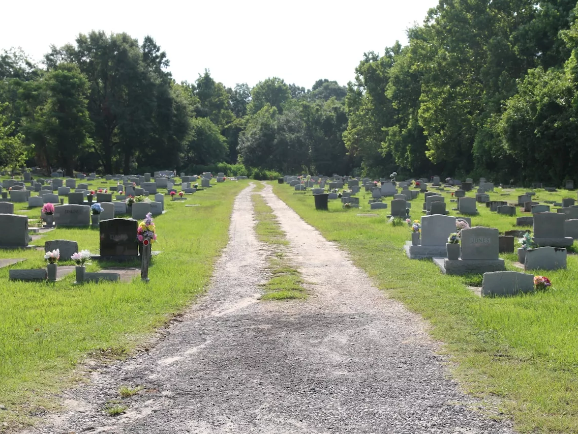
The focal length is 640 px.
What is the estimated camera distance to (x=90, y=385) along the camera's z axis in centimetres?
644

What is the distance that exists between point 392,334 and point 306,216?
62.2 ft

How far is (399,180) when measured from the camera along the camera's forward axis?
67724 millimetres

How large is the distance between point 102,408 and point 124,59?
77247 mm

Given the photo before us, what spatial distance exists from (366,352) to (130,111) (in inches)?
2950

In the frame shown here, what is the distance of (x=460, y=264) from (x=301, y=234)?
8322mm

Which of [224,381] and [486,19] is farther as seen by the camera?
[486,19]

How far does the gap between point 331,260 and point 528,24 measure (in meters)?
43.3

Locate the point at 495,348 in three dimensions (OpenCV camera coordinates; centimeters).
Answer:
(241, 154, 752)

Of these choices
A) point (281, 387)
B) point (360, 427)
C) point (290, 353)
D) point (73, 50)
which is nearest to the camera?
point (360, 427)

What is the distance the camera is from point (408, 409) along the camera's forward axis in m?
5.78

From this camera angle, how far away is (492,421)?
5.46 m

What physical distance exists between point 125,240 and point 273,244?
476 centimetres

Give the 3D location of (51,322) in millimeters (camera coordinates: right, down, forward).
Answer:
(-3231, 1432, 8716)

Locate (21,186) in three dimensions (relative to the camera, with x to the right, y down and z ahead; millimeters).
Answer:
(-16209, -1817, 38804)

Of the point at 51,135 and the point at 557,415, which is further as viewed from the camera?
the point at 51,135

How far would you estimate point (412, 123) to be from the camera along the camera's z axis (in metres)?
68.0

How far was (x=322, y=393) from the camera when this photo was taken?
619 cm

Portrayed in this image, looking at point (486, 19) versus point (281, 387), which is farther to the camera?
point (486, 19)

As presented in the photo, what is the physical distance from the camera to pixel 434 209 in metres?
23.0

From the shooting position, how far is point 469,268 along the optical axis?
12851mm

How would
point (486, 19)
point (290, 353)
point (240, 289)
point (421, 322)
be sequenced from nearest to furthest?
1. point (290, 353)
2. point (421, 322)
3. point (240, 289)
4. point (486, 19)

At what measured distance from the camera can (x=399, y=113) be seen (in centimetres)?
7624
